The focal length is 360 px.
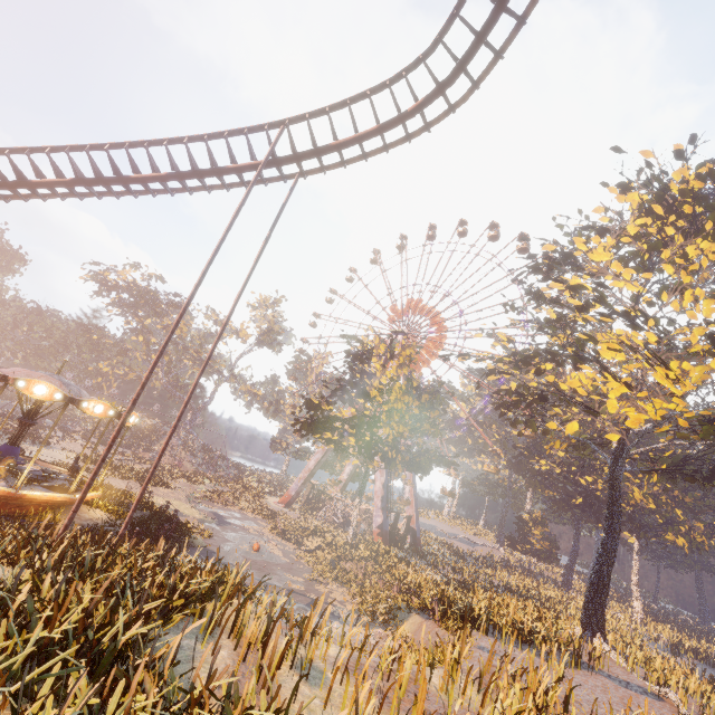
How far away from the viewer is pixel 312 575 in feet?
68.4

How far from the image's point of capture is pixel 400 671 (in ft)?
24.6

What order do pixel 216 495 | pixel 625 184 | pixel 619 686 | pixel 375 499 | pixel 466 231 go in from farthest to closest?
1. pixel 466 231
2. pixel 375 499
3. pixel 216 495
4. pixel 625 184
5. pixel 619 686

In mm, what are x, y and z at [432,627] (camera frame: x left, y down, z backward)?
(-3177, 11367, -15062)

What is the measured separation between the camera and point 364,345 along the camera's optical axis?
3481cm

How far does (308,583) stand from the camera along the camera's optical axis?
2005 cm

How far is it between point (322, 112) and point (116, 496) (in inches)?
853

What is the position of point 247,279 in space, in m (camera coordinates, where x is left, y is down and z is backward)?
(4.34, -3.06, -14.10)

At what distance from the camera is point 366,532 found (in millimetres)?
40875

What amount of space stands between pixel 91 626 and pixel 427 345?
4613 centimetres

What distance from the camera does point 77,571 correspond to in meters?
7.94

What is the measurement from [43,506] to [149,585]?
9.78m

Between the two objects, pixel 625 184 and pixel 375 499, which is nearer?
pixel 625 184

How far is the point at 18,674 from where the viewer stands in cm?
465

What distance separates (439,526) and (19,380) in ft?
236

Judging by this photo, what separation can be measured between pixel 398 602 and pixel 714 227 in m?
27.4

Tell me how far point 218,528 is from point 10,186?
22.6m

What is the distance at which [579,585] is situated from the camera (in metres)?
51.3

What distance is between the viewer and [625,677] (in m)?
16.1

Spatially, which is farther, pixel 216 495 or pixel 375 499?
pixel 375 499

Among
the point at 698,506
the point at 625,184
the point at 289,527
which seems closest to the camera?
the point at 625,184

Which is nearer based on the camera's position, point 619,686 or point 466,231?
point 619,686

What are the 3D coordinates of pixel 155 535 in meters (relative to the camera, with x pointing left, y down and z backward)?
(9.31, 8.22, -16.50)
